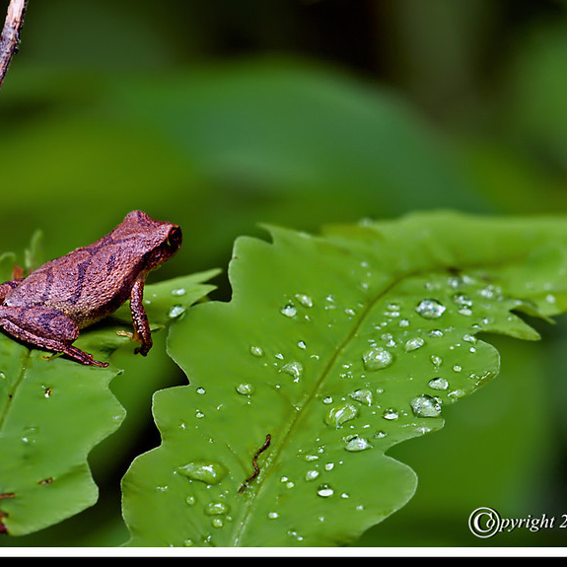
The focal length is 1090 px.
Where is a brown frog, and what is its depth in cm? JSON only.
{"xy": [86, 287], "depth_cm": 14.4}
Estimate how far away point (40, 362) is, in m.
0.128
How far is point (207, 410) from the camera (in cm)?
12.6
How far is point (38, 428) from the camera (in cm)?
12.0
